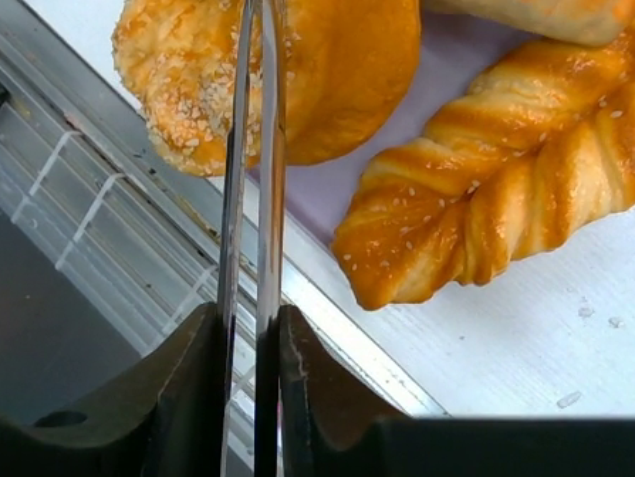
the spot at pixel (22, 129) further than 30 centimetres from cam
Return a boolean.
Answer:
true
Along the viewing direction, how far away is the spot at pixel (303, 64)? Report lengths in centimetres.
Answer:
19.2 centimetres
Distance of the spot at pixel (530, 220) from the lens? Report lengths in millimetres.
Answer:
273 millimetres
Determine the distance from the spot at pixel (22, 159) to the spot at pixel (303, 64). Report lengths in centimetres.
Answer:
31.9 centimetres
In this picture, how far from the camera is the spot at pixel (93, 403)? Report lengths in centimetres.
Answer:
8.0 centimetres
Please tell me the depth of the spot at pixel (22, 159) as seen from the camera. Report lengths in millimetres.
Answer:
417 millimetres
